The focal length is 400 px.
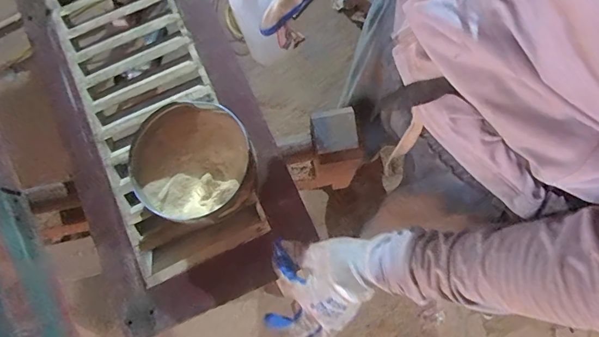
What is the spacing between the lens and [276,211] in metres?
0.53

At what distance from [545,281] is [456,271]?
69mm

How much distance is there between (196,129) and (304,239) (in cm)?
20.3

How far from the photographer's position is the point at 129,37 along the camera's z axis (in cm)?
59.7

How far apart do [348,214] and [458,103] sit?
3.096 feet

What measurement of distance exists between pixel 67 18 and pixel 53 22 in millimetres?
20

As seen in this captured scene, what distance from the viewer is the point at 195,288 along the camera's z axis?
507 mm

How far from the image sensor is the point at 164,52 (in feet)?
1.93

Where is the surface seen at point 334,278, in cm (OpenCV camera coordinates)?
(3.6, 11.2, 40.8)

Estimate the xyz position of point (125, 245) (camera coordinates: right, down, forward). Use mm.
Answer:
(-225, 99, 520)

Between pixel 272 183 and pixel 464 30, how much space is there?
322 millimetres

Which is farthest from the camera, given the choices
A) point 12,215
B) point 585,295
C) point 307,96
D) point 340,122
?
point 307,96

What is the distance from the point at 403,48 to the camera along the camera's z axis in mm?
368

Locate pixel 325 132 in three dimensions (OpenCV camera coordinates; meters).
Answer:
(0.037, -0.051, 0.569)

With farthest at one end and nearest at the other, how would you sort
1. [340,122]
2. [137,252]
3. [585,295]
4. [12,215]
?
[340,122], [137,252], [12,215], [585,295]

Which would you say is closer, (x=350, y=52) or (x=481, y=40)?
(x=481, y=40)

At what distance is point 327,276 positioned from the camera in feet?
1.35

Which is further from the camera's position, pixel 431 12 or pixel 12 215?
pixel 12 215

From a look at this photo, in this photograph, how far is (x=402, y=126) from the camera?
0.41m

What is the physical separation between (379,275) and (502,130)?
0.17 metres

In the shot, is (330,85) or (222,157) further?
(330,85)

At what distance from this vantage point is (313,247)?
1.446ft

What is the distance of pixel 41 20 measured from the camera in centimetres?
60.2
